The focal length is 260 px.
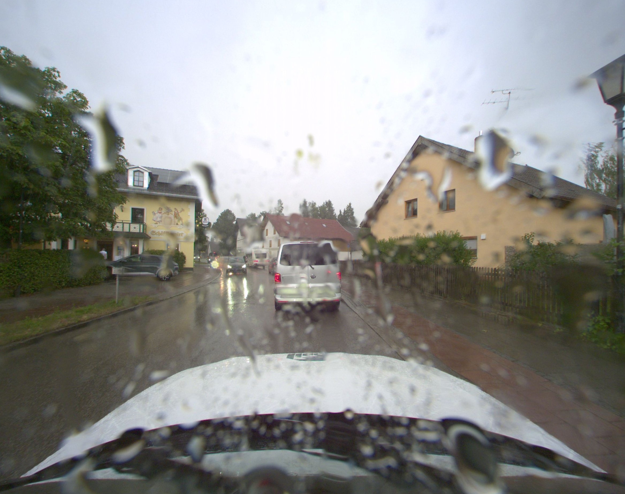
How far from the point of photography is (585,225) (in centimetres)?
1285

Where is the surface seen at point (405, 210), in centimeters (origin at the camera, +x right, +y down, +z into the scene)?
(621, -240, 1771)

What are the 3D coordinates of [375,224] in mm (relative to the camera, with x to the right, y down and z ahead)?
(4890, -1707, 20413)

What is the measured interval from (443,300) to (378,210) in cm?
1284

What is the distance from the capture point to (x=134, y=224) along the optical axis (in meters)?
20.8

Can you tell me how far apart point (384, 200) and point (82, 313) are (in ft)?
57.3

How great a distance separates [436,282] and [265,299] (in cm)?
585

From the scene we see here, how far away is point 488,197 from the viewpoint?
42.5ft

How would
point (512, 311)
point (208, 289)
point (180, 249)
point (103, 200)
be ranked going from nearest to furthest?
point (512, 311), point (103, 200), point (208, 289), point (180, 249)

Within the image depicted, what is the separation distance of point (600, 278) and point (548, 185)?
12.0 m

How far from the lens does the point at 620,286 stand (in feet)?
12.9

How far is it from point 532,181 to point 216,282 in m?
18.0

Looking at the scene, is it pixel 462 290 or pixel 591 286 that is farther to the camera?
pixel 462 290

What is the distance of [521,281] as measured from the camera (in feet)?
18.8

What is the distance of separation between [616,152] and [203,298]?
1088 centimetres

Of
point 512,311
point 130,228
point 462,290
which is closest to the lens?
point 512,311

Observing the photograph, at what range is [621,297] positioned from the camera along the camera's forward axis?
389 cm

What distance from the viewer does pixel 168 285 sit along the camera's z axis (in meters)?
16.0

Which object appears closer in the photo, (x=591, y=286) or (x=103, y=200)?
(x=591, y=286)

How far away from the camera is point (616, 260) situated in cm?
409

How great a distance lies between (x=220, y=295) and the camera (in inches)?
420

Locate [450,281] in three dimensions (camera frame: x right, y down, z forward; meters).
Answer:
(4.32, 1.07, 8.23)
